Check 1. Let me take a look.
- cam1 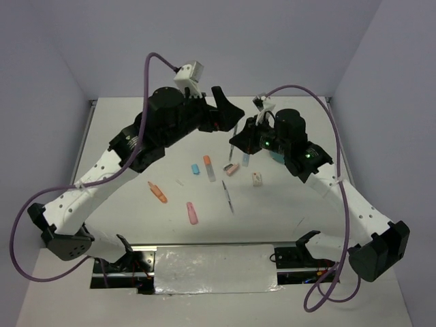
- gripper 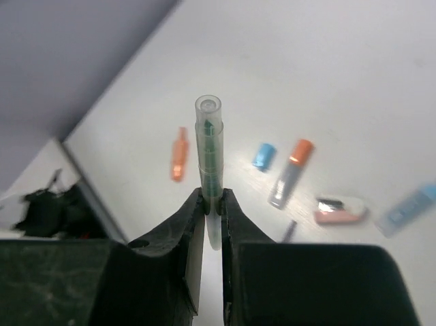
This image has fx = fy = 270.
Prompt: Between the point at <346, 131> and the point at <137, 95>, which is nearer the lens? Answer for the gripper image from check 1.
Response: Between the point at <137, 95> and the point at <346, 131>, the one closer to the camera is the point at <346, 131>.

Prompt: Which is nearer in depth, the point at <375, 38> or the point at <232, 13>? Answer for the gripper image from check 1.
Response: Between the point at <375, 38> and the point at <232, 13>, the one closer to the camera is the point at <375, 38>.

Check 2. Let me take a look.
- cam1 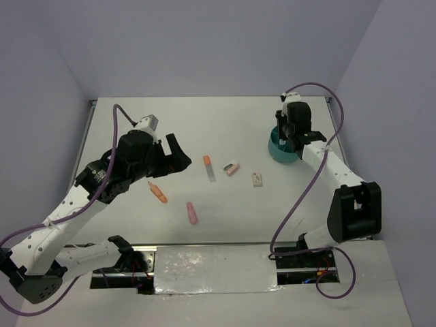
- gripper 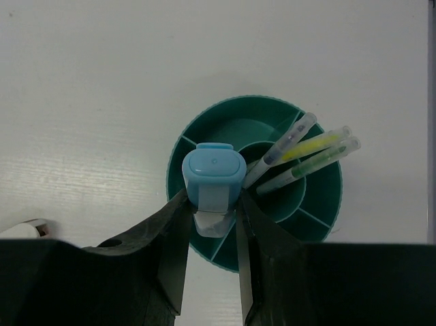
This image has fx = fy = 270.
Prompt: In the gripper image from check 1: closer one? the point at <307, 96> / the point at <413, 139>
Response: Of the point at <307, 96> and the point at <413, 139>, the shallower in depth is the point at <413, 139>.

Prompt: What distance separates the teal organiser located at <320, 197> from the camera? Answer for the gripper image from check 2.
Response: In camera coordinates, the teal organiser located at <320, 197> has a depth of 9.6 inches.

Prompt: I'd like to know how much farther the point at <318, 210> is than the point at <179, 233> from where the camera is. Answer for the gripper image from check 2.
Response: Behind the point at <179, 233>, at a greater camera distance, sits the point at <318, 210>, by 5.3 inches.

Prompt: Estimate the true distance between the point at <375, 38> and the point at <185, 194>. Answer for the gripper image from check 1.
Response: Measured in 3D, the distance from the point at <375, 38> to the point at <185, 194> is 16.9 inches.

